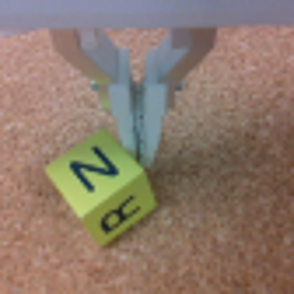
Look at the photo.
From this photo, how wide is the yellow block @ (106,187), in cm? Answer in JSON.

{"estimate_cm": 3.1}

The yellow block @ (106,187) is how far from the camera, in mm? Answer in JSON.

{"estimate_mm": 155}

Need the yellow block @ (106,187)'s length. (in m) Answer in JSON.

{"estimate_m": 0.044}

